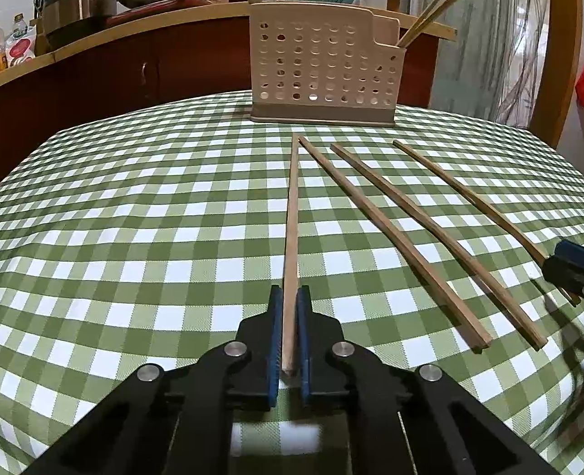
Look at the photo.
1. As seen in the photo, which lies farther from the camera: the red-brown counter at (109,69) or the beige perforated holder at (322,65)?
red-brown counter
2. depth from camera for the green checked tablecloth at (109,251)
Answer in cm.
15.1
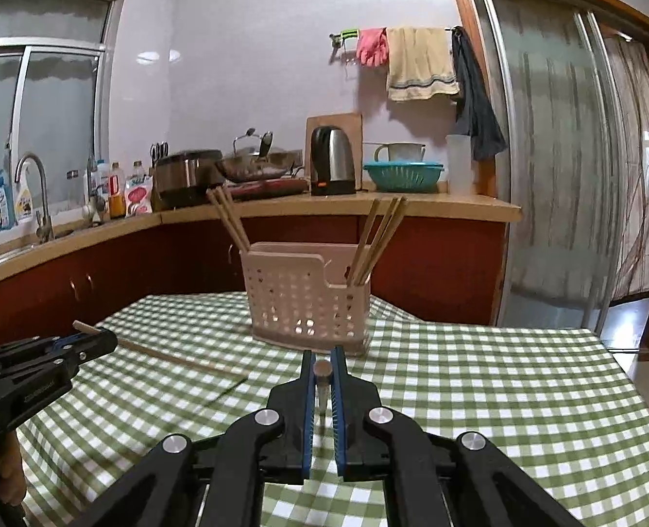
3. As seen in the photo, which lies farther from the camera: the surface at (340,86) or the surface at (410,201)?
surface at (340,86)
4. depth from camera for the surface at (186,112)
Answer in cm.
148.2
